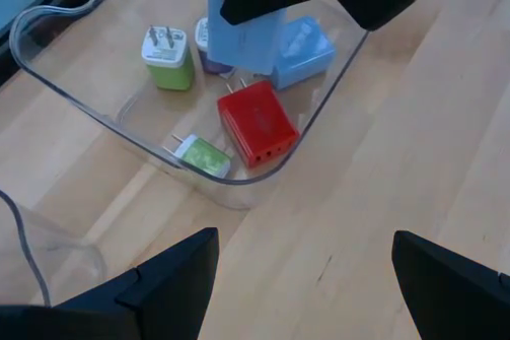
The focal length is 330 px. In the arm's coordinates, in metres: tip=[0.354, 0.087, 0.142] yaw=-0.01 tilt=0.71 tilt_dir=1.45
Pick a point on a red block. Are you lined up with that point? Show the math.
Red block: pixel (261, 128)
Spot straight below the gripper: (270, 279)
Gap right in the image: about -0.009 m
Gap up in the image: about 0.114 m
Image right, in the arm's axes = (cos(yaw), sin(yaw)) = (cos(-0.01), sin(-0.01)) = (1.000, -0.010)
Image up, in the arm's axes = (-sin(yaw), cos(yaw)) = (0.010, 1.000)
Move = gap right * image right + gap up * image up = -0.009 * (1.000, -0.010) + 0.114 * (0.010, 1.000) = (-0.008, 0.114) m
Goal = tip + move = (0.354, 0.087) + (-0.008, 0.114) = (0.346, 0.201) m
Length of the move = sqrt((-0.008)^2 + 0.114^2) = 0.114 m
Lined up (within 0.02 m)? 0.114 >= 0.02, so no
